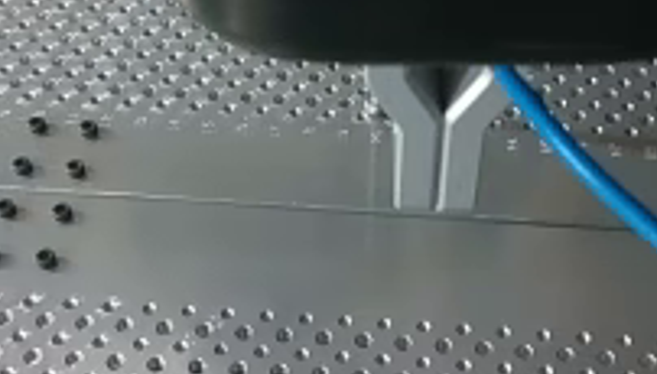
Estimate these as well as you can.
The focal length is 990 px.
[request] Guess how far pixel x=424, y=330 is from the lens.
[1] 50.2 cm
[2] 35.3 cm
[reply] 1
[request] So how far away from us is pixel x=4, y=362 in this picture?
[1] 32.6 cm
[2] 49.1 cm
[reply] 2
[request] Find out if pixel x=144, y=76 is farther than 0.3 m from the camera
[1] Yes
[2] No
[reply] 1
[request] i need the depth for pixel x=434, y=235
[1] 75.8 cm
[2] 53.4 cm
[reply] 2
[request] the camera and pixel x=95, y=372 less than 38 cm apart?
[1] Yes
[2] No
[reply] 2
